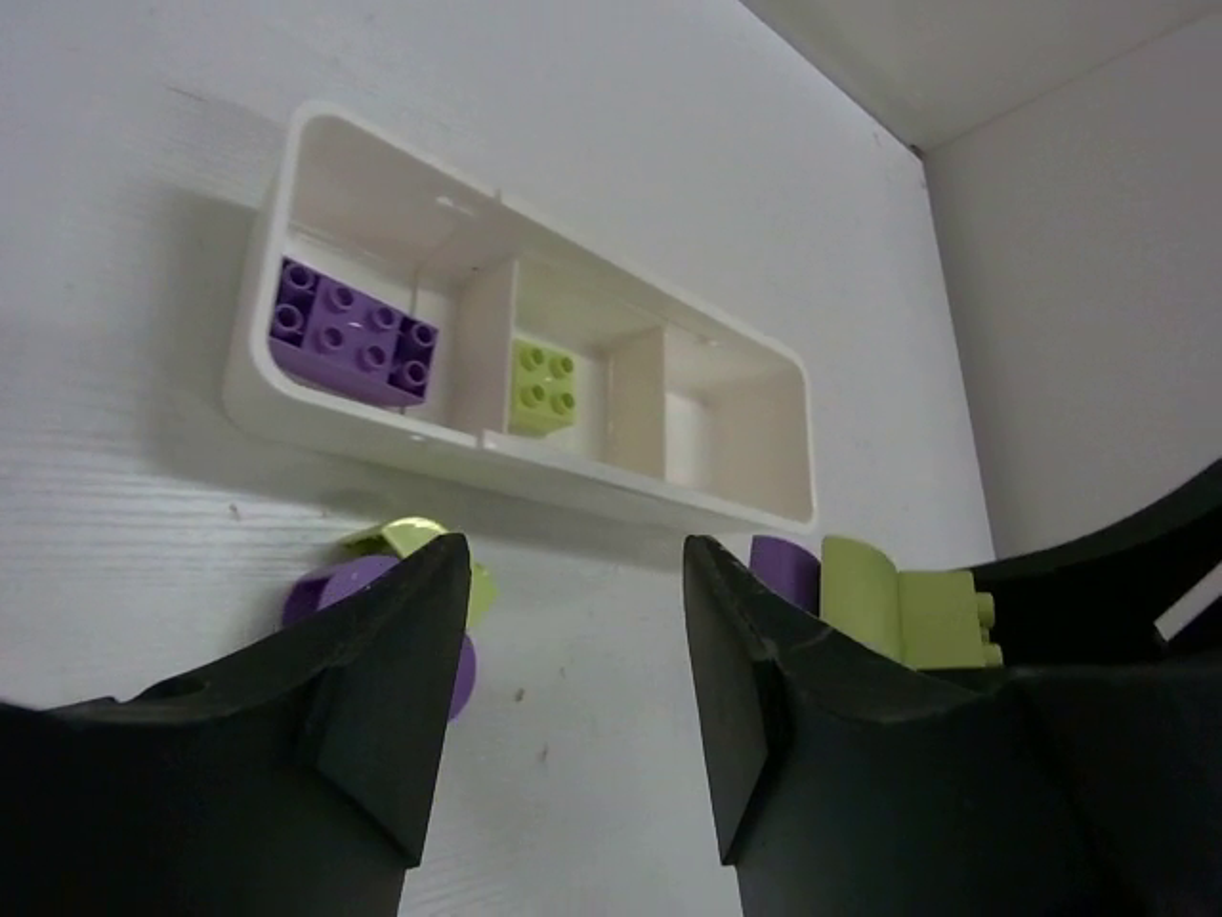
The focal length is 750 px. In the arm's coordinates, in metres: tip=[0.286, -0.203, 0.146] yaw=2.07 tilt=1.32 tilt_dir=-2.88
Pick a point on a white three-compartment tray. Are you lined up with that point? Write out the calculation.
White three-compartment tray: pixel (690, 438)
Where the gripper would land, going straight down: (304, 622)
Offset right in the image ≈ 0.192 m
Offset up in the image ≈ 0.115 m
Image right, in the arm's axes = (cos(yaw), sin(yaw)) = (cos(2.07), sin(2.07)) = (-0.479, 0.878)
Image up, in the arm's axes = (-sin(yaw), cos(yaw)) = (-0.878, -0.479)
Move = offset right * image right + offset up * image up = 0.192 * (-0.479, 0.878) + 0.115 * (-0.878, -0.479) = (-0.193, 0.113) m
Target = tip + move = (0.286, -0.203) + (-0.193, 0.113) = (0.093, -0.090) m
Length of the move = sqrt((-0.193)^2 + 0.113^2) = 0.224 m
Lined up (within 0.02 m)? 0.224 >= 0.02, so no
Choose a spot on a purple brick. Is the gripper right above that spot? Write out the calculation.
Purple brick: pixel (333, 335)
Where the gripper would land, going straight down: (304, 622)
Offset right in the image ≈ -0.013 m, after correcting for the viewing angle (in raw pixels, the point is right of the landing spot)
Offset up in the image ≈ 0.093 m
Image right, in the arm's axes = (cos(yaw), sin(yaw)) = (cos(2.07), sin(2.07)) = (-0.479, 0.878)
Image up, in the arm's axes = (-sin(yaw), cos(yaw)) = (-0.878, -0.479)
Move = offset right * image right + offset up * image up = -0.013 * (-0.479, 0.878) + 0.093 * (-0.878, -0.479) = (-0.075, -0.056) m
Target = tip + move = (0.286, -0.203) + (-0.075, -0.056) = (0.211, -0.259) m
Length of the move = sqrt((-0.075)^2 + (-0.056)^2) = 0.094 m
Lined up (within 0.02 m)? 0.094 >= 0.02, so no
